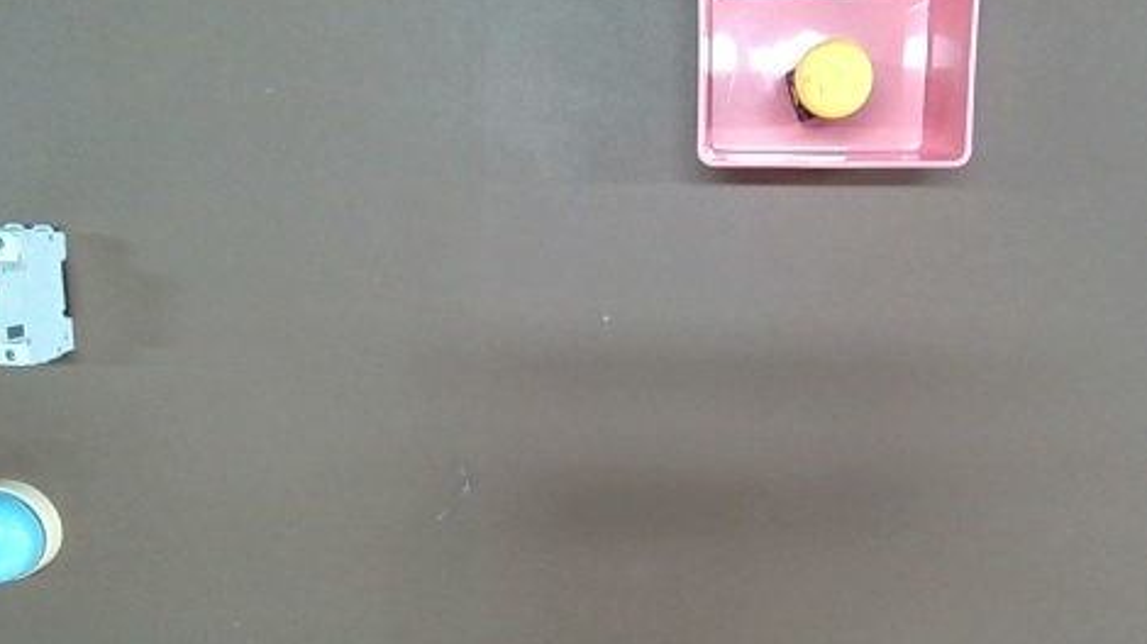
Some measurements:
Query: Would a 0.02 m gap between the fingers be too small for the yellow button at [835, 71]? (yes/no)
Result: yes
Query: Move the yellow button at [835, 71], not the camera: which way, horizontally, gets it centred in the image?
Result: left
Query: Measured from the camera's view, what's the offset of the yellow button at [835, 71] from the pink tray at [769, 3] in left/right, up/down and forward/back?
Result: 0.027 m right, then 0.062 m down, then 0.068 m back
